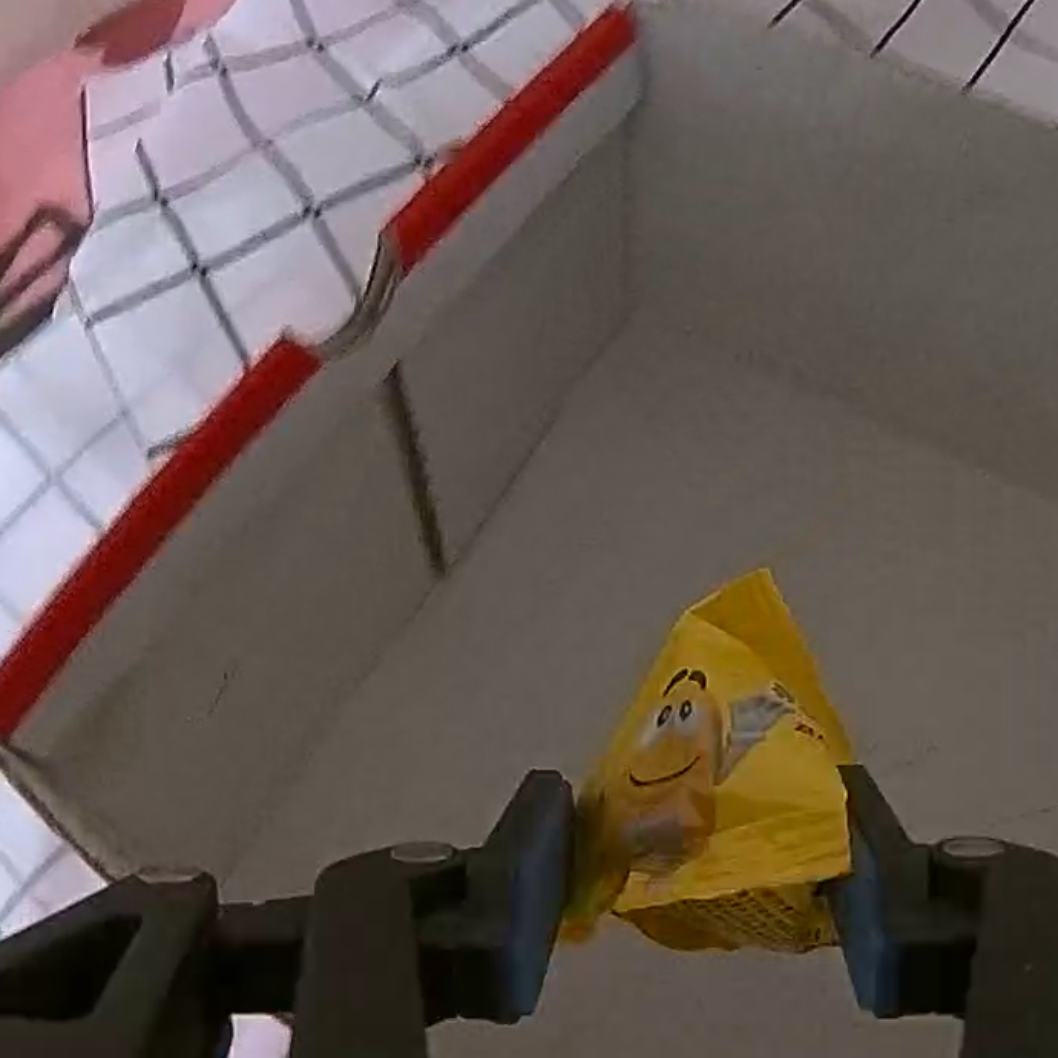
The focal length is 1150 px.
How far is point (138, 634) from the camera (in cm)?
17.1
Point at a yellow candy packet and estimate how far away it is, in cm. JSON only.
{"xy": [710, 805], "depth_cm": 12.9}
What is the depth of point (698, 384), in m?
0.32
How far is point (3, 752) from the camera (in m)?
0.14
